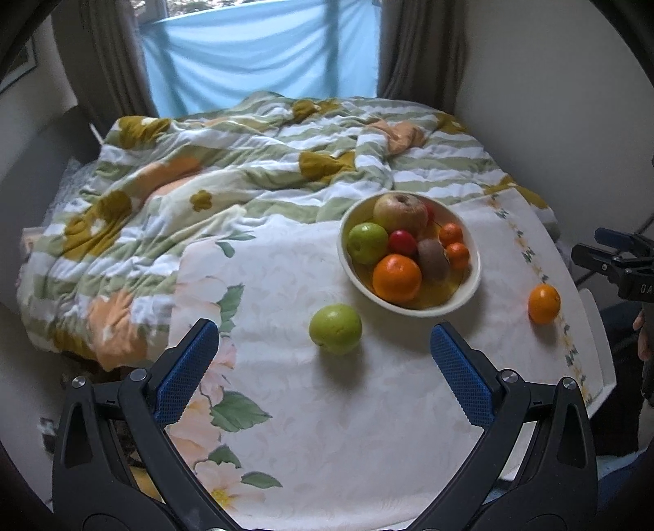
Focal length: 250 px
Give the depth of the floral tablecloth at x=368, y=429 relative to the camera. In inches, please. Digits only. 8.3
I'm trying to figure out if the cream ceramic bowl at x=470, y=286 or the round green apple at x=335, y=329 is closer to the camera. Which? round green apple
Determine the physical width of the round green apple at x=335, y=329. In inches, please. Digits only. 2.1
